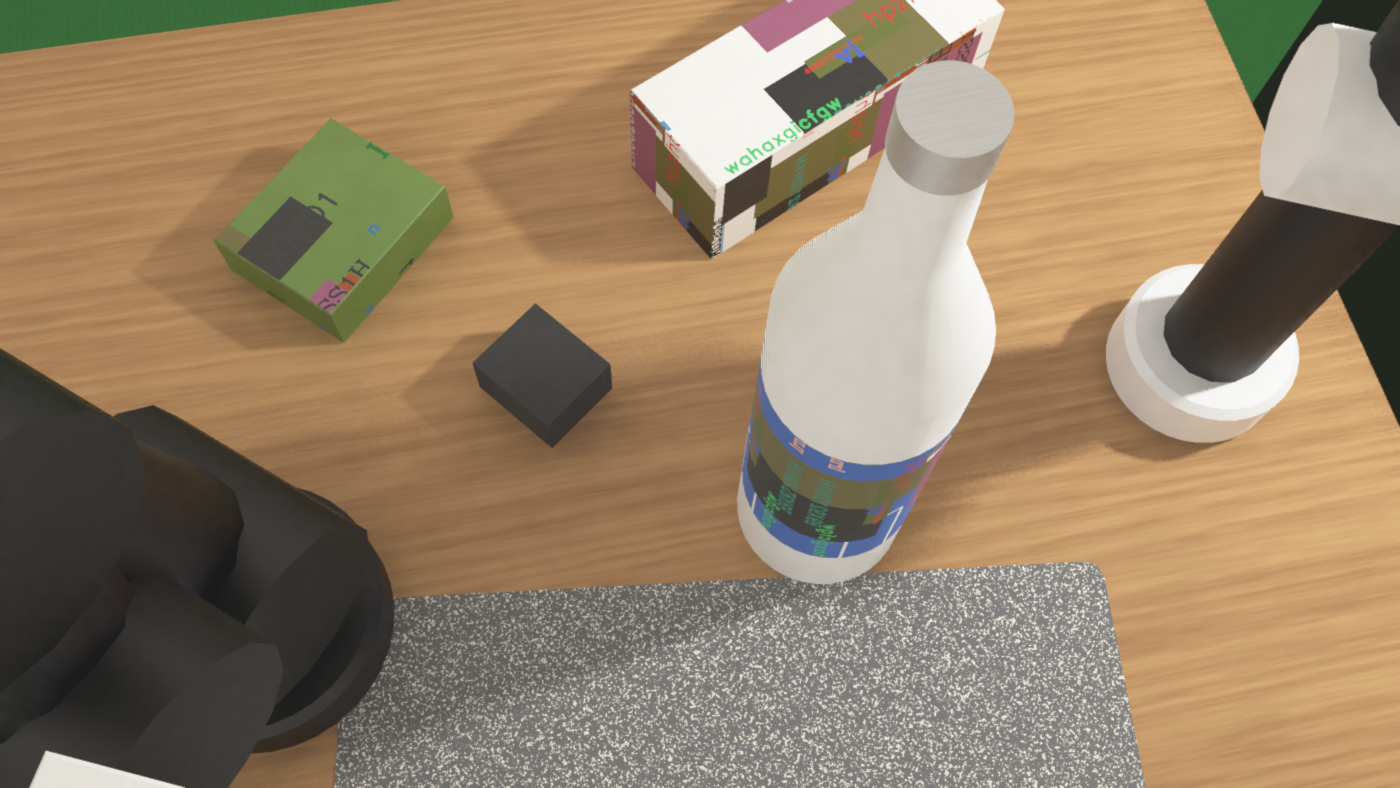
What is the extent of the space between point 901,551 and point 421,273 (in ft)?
0.89

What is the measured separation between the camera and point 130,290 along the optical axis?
634mm

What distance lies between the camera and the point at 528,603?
57.5cm

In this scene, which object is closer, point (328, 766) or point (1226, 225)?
point (328, 766)

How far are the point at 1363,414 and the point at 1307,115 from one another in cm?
23.7

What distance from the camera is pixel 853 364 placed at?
0.40 metres

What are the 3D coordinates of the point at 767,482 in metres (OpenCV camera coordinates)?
(0.027, 0.035, 0.508)

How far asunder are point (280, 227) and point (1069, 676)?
421 millimetres

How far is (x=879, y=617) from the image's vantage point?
577 millimetres

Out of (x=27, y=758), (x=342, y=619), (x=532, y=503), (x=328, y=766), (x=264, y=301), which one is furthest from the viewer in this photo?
(x=264, y=301)

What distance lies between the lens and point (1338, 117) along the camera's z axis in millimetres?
428

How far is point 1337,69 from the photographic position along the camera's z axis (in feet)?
1.41

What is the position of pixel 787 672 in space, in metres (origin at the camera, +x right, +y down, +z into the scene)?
(0.039, 0.123, 0.566)

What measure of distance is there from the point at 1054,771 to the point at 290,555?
13.02 inches

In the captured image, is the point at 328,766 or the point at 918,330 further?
the point at 328,766

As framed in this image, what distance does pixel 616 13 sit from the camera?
714 millimetres

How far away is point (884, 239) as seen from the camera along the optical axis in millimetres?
362
